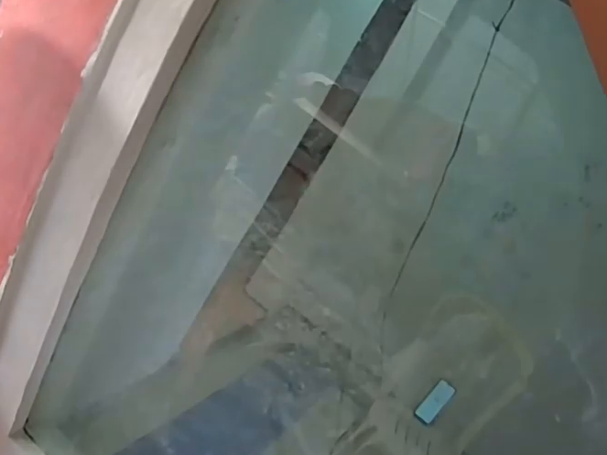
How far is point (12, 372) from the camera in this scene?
57.1 centimetres

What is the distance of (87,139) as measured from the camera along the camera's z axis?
1.611 feet

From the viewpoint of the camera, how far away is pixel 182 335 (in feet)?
5.79

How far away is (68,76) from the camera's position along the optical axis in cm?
47.6

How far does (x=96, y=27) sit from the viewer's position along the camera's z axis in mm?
463

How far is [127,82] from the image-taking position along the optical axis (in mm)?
468
